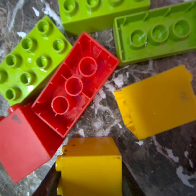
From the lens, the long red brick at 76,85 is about eight centimetres away.
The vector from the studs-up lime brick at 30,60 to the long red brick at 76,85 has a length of four centimetres.
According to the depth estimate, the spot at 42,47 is eight centimetres from the camera.
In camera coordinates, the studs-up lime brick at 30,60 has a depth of eight centimetres.
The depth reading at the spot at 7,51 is ten centimetres.
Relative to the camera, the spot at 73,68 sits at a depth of nine centimetres.
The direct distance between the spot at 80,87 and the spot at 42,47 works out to four centimetres.
